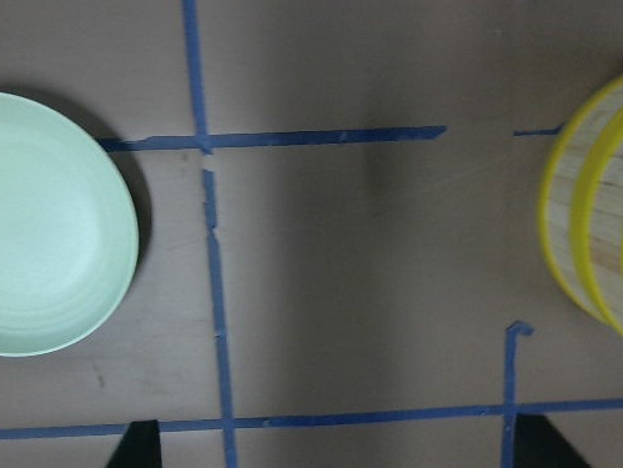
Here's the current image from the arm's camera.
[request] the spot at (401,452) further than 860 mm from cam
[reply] no
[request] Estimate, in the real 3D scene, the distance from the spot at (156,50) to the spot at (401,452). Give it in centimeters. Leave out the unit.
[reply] 39.1
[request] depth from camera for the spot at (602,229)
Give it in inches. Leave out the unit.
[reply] 15.0
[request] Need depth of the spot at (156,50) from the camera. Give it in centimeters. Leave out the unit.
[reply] 42.4
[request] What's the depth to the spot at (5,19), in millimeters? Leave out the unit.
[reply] 412
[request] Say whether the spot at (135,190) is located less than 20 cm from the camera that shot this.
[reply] no
